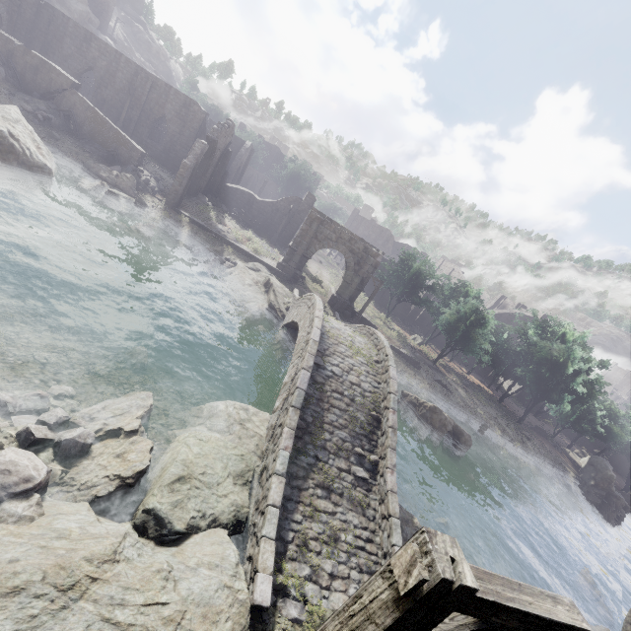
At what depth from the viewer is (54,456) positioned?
6727 mm

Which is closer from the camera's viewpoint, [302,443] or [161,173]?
[302,443]

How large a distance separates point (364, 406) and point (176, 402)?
681cm

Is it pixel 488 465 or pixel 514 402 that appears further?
pixel 514 402

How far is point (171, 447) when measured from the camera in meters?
8.41

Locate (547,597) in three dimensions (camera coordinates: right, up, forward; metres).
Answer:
(1.61, -1.96, 2.19)

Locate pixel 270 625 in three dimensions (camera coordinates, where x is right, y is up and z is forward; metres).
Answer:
(-0.87, -5.99, 6.09)

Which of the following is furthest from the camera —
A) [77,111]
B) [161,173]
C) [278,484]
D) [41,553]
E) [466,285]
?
[466,285]

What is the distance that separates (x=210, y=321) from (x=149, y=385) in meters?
7.24

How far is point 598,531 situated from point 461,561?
41.5 m

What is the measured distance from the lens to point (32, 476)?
5.87m

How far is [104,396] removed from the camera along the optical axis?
30.9 feet

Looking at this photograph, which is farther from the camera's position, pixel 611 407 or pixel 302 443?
pixel 611 407

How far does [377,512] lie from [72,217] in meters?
22.3

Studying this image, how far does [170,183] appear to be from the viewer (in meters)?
29.1

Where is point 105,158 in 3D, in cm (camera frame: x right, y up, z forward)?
(-1655, 1237, 2481)

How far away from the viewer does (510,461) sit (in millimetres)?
28359

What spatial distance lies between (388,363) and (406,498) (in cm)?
653

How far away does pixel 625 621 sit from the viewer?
1310 centimetres

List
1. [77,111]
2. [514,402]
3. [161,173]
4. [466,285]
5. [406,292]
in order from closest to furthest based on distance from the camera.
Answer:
[77,111], [161,173], [406,292], [466,285], [514,402]

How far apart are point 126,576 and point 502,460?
3070 cm

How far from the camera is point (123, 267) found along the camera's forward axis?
58.3 feet

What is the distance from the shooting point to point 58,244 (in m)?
16.1
